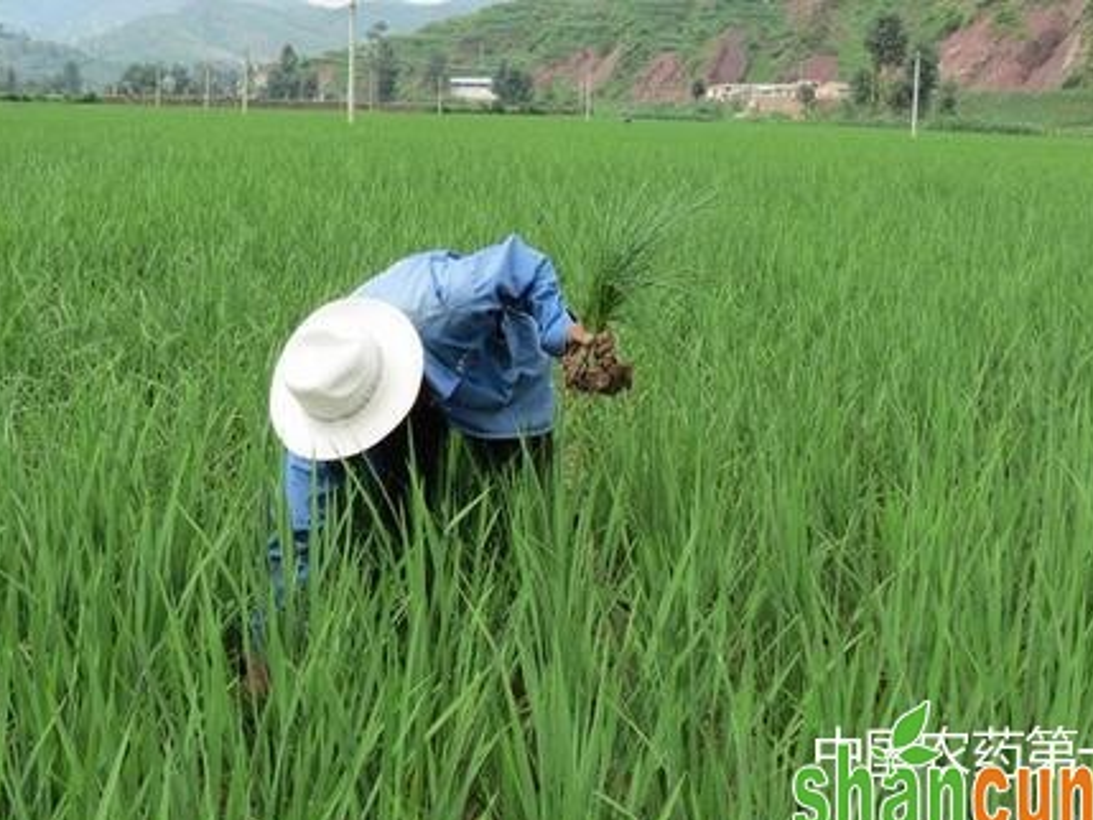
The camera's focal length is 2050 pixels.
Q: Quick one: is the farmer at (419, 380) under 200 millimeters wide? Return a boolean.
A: false
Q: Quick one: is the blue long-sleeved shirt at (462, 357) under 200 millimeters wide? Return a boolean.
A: false
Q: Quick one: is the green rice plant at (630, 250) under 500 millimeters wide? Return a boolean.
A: true
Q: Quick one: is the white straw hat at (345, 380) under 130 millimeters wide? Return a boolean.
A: false
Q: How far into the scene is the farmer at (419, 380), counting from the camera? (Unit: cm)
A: 375.4 centimeters from the camera.
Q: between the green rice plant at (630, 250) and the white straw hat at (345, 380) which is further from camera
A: It's the green rice plant.
